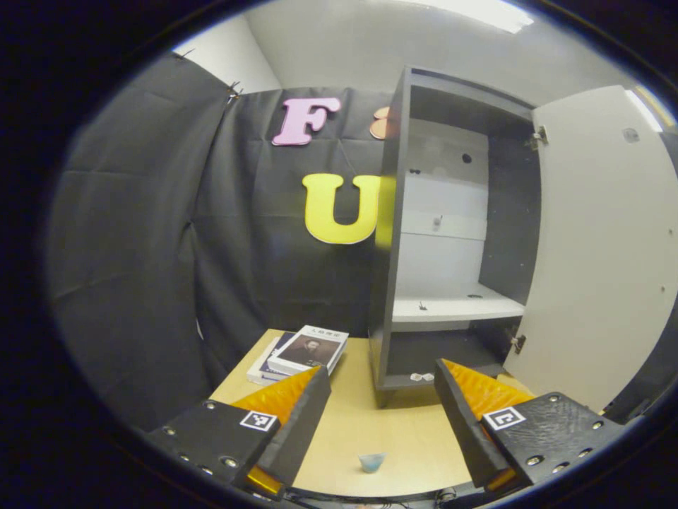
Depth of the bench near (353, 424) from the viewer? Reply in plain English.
From the viewpoint of this photo, the bench near (353, 424) is 412 millimetres away.

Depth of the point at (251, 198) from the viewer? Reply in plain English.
From the viewpoint of this photo, the point at (251, 198) is 931 millimetres away.

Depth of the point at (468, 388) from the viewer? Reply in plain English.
From the viewpoint of this photo, the point at (468, 388) is 88 millimetres away.

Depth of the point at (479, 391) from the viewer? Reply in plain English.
From the viewpoint of this photo, the point at (479, 391) is 82 millimetres away.

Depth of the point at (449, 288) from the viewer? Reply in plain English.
From the viewpoint of this photo, the point at (449, 288) is 588 millimetres away.

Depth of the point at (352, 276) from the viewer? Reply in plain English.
From the viewpoint of this photo, the point at (352, 276) is 912 millimetres away.

